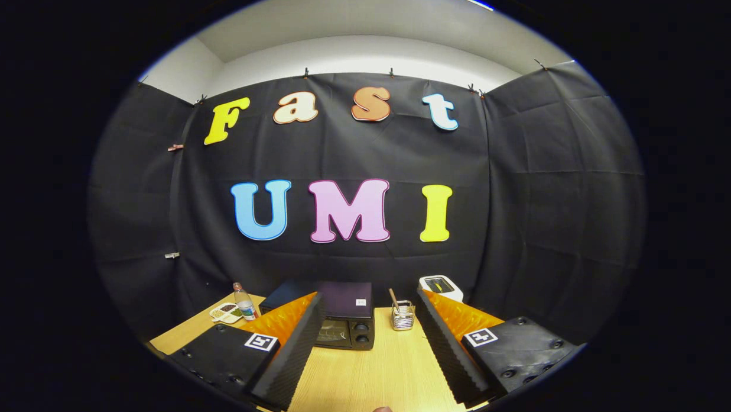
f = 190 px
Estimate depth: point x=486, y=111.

Close to 86.6 cm.

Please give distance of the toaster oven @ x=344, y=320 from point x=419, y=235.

About 57.2 cm.

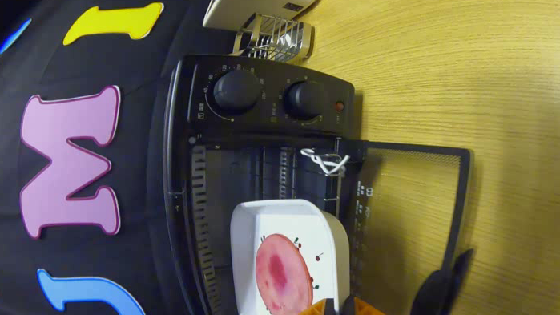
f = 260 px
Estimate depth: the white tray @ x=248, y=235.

Close to 24.0 cm.

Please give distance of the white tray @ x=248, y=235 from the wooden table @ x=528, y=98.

About 27.4 cm.

